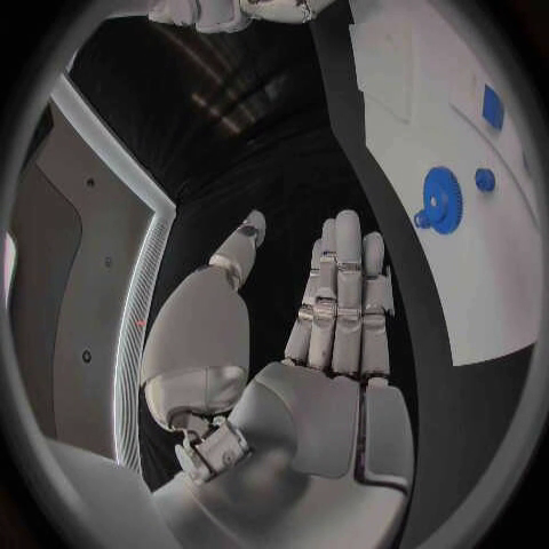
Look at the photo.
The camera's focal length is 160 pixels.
The depth of the surface at <241, 153> is 118 cm.
Of the surface at <261, 141> and the surface at <348, 134>, the camera is closer to the surface at <348, 134>.
The depth of the surface at <162, 160> is 105 cm.
Measured in 3D, the distance from the surface at <162, 160> to the surface at <261, 141> is 92 cm.
Going straight from the surface at <178, 280> to the surface at <241, 153> covers 102 cm.
The surface at <301, 116> appears at a camera distance of 97 cm.
Looking through the camera, the surface at <324, 175> is about 85 cm away.
The distance from the camera to the surface at <178, 280> is 113 cm.
